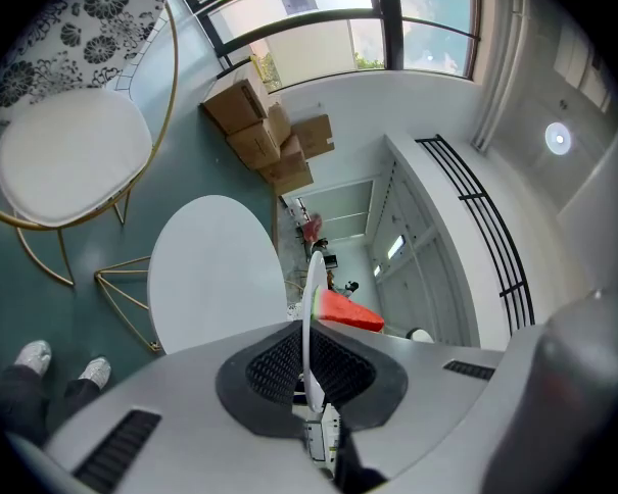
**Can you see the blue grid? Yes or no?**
No.

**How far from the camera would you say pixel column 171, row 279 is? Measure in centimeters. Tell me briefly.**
The estimated depth of pixel column 171, row 279 from the camera is 17 cm.

